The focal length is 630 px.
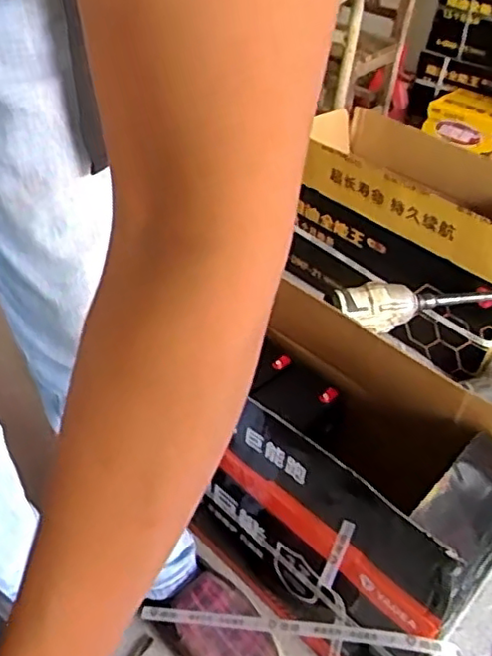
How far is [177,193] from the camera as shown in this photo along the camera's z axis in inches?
6.36

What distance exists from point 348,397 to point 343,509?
0.705 ft

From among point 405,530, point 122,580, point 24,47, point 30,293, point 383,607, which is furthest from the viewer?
point 383,607

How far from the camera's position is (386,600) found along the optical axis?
1.837 ft

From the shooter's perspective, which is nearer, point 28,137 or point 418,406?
point 28,137

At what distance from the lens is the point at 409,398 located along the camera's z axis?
69.1 centimetres

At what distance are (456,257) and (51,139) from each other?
72.0 cm

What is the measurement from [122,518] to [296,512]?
1.457 feet

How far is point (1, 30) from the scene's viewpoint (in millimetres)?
364

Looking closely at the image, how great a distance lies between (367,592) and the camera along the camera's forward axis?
57.7cm

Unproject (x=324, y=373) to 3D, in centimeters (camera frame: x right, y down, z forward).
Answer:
(9.5, 5.6, 77.2)

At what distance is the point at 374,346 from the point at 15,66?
1.515 ft

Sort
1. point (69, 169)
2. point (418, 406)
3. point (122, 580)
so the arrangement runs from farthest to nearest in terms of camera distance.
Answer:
point (418, 406) > point (69, 169) > point (122, 580)

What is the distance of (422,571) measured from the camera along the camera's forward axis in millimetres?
514

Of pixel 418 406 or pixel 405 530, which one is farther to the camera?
pixel 418 406

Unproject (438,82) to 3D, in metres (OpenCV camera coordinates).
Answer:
(0.598, -0.764, 1.955)

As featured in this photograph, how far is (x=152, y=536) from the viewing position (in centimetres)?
19.7

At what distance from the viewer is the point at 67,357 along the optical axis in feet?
1.552

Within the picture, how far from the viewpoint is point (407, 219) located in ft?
3.290

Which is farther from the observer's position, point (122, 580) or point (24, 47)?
point (24, 47)

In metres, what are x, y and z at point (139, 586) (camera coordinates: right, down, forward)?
(-0.034, 0.083, 0.202)

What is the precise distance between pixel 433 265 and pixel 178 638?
0.660 meters

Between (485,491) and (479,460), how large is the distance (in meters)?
0.035
